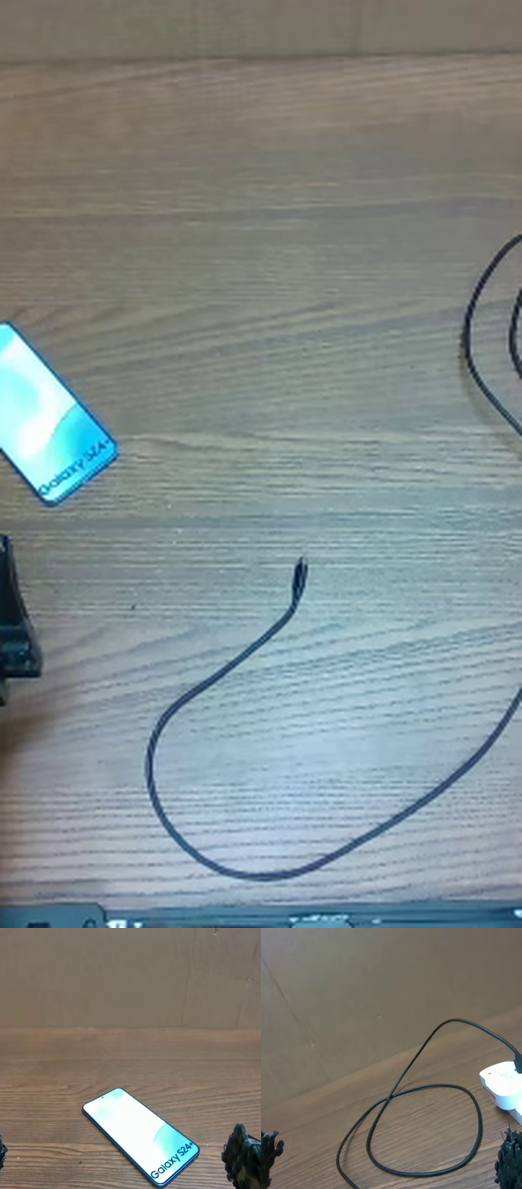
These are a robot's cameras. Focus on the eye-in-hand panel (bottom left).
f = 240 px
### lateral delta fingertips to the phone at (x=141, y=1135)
2.9 cm right

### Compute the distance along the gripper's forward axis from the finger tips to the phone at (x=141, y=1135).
15.5 cm

